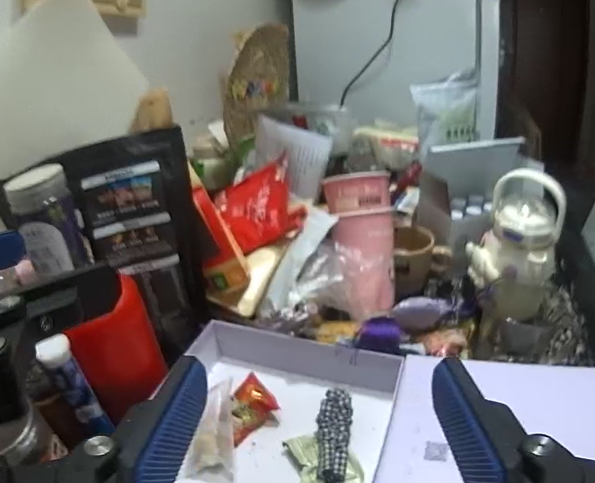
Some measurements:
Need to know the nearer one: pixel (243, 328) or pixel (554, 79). pixel (243, 328)
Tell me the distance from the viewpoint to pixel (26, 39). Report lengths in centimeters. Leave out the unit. 38.4
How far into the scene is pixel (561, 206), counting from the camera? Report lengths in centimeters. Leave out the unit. 40.2
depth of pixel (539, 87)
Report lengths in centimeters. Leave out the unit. 303.8
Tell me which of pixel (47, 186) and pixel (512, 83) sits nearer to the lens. pixel (47, 186)
